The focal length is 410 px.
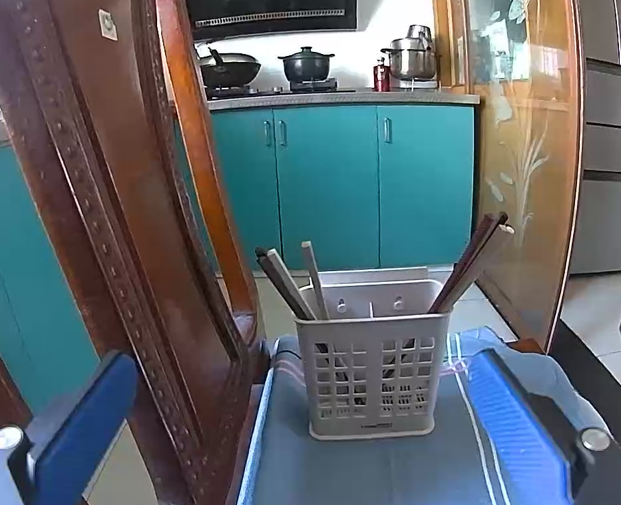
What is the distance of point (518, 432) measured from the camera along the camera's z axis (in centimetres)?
8.2

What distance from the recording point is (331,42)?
190.5 cm

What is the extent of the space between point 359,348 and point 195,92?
30.2 centimetres

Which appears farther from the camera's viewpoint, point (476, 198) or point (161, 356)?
point (476, 198)

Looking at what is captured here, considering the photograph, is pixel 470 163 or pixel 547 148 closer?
pixel 547 148

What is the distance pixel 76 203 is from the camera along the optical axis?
0.596ft

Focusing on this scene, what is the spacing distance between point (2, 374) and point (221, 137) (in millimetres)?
1593

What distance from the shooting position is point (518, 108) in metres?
1.21

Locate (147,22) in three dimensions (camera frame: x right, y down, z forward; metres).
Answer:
(-0.143, -0.201, 0.299)

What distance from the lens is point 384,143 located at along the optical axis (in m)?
1.60

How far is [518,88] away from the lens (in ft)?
3.87

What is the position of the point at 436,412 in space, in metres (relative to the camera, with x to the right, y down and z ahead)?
(0.143, 0.180, 0.421)

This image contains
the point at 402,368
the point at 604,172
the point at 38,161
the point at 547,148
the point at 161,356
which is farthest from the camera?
the point at 604,172

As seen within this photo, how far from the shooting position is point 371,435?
0.40m

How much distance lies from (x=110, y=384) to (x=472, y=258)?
280 mm

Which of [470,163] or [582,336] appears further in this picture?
[470,163]

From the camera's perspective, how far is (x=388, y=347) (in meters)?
0.35

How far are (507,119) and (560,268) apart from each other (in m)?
0.61

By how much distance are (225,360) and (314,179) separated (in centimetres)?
135.3

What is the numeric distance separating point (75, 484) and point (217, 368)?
275mm

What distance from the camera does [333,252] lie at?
1.76m

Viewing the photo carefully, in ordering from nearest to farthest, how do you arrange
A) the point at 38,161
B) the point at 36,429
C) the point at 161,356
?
the point at 36,429 < the point at 38,161 < the point at 161,356

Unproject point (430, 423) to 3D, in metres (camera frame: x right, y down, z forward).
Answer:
(0.128, 0.181, 0.393)
